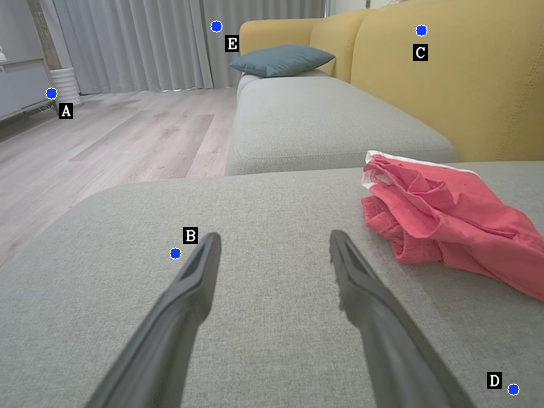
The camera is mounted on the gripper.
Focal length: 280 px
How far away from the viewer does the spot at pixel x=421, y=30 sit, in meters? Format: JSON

{"value_m": 0.86}

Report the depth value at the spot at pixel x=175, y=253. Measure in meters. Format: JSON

{"value_m": 0.29}

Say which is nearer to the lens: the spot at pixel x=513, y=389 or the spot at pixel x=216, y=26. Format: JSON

{"value": "spot at pixel x=513, y=389"}

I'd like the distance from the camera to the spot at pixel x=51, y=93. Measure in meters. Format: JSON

{"value_m": 2.48}

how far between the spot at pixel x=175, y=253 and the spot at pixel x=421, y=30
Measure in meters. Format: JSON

{"value_m": 1.00}

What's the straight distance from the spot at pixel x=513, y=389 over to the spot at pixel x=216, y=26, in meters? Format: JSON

{"value_m": 3.88}

